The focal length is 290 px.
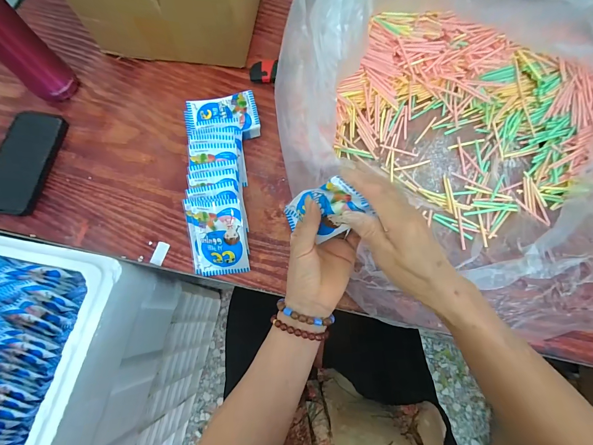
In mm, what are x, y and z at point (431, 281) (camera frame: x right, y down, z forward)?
(121, 53, 257)

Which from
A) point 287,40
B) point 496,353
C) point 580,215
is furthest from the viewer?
point 580,215

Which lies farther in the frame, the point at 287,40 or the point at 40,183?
the point at 40,183

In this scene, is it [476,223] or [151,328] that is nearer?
[476,223]

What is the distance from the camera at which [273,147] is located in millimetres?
454

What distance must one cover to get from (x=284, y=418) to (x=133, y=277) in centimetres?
28.7

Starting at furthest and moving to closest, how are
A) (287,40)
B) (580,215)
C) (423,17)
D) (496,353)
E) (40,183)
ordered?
(423,17)
(40,183)
(580,215)
(287,40)
(496,353)

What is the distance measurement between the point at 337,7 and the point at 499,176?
0.34m

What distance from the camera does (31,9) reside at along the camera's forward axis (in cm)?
53.2

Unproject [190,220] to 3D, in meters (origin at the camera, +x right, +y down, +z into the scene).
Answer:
(-0.143, -0.002, 0.386)

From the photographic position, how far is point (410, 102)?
1.528 ft

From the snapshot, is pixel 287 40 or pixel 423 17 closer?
pixel 287 40

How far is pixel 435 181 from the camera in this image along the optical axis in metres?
0.44

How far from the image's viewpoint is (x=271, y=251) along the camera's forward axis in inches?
15.97

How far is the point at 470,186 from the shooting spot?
1.420 ft

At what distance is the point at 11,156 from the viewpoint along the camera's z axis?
441 mm

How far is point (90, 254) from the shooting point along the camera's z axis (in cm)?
39.9

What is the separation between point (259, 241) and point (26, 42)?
43.1cm

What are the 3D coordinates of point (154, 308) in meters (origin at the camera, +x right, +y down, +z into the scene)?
(-0.242, 0.147, 0.488)

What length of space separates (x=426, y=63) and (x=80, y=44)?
600 millimetres

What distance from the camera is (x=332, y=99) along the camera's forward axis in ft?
1.20

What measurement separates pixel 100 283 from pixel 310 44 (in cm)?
39.8

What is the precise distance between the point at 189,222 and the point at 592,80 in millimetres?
641
